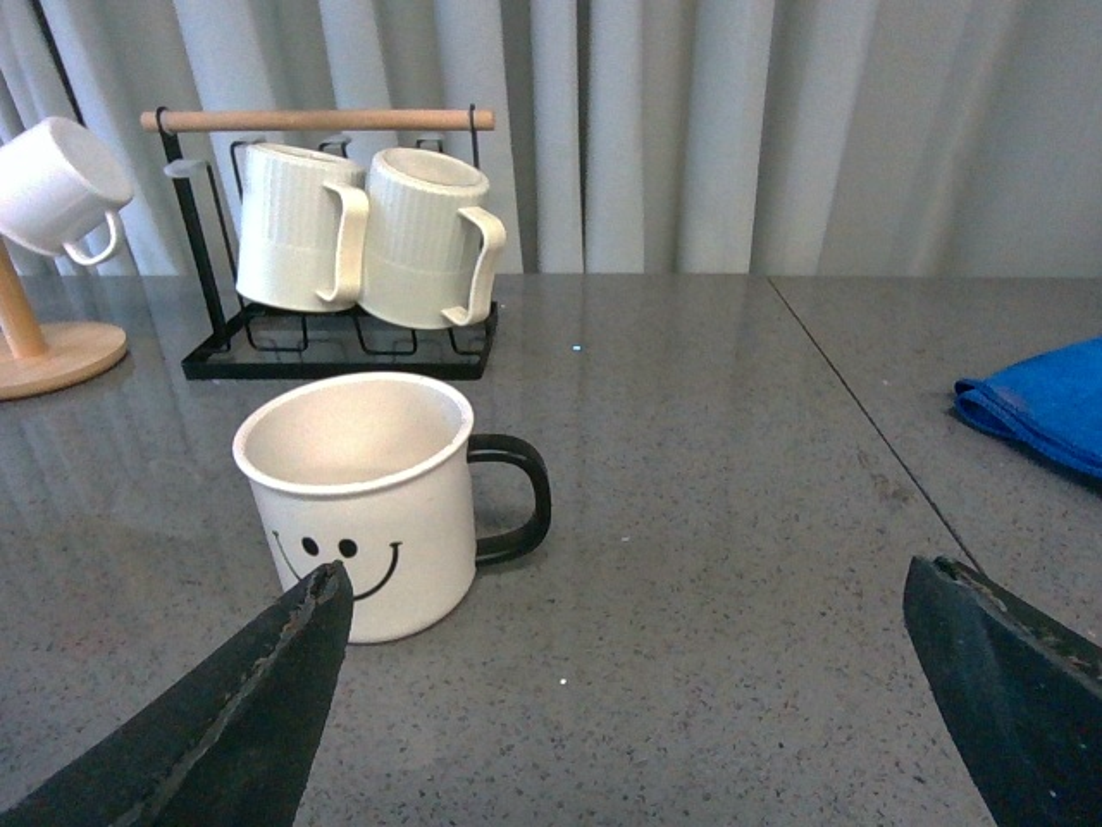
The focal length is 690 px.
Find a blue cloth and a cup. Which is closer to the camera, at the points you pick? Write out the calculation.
Blue cloth: pixel (1047, 400), depth: about 42.2 cm
Cup: pixel (365, 502), depth: about 24.8 cm
Depths: 24.8 < 42.2
Answer: cup
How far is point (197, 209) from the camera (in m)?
0.501
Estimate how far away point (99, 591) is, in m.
0.320
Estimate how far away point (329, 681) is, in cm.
9.2
